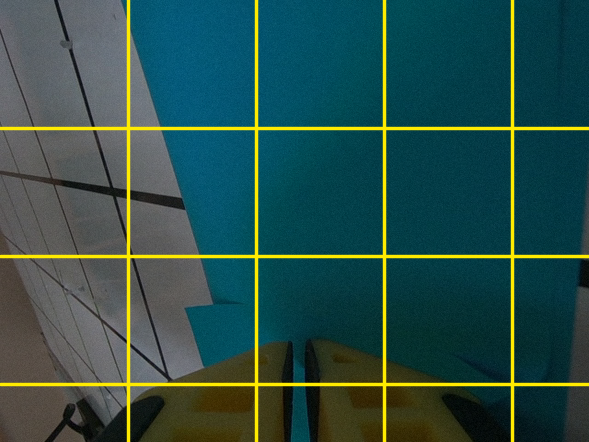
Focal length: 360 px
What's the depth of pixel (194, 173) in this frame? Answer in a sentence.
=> From where the picture was taken, pixel (194, 173) is about 102 mm away.
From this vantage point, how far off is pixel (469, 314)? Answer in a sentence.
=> Pixel (469, 314) lies at roughly 61 mm from the camera.
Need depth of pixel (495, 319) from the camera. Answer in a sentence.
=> Looking through the camera, pixel (495, 319) is about 58 mm away.
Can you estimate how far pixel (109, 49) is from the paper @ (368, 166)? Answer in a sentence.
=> The 3D distance between the paper @ (368, 166) and pixel (109, 49) comes to 101 mm.
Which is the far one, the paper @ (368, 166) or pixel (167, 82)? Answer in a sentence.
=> From the camera's viewpoint, the farther of the paper @ (368, 166) and pixel (167, 82) is pixel (167, 82).
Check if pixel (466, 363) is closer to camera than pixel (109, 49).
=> Yes
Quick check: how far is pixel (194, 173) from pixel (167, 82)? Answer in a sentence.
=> In the real scene, pixel (194, 173) and pixel (167, 82) are separated by 25 mm, point to point.
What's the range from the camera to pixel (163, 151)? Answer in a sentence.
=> Seen from the camera, pixel (163, 151) lies at a depth of 114 mm.
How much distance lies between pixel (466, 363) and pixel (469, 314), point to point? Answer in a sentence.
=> The Euclidean distance from pixel (466, 363) to pixel (469, 314) measures 10 mm.
